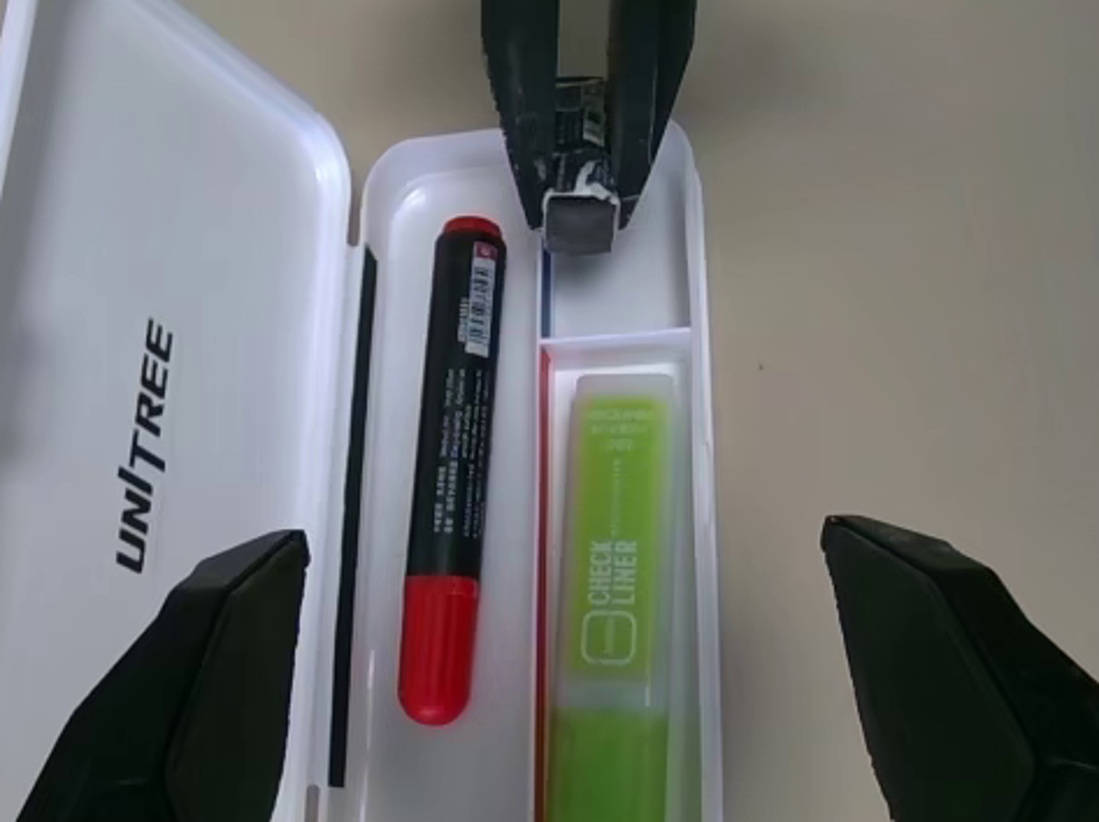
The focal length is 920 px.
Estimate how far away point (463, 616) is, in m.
0.21
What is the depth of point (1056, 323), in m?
0.21
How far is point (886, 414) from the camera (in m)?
0.21
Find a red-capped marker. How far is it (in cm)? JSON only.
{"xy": [451, 463], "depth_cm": 21.5}
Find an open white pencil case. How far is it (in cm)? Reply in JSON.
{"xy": [105, 240], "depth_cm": 18.6}
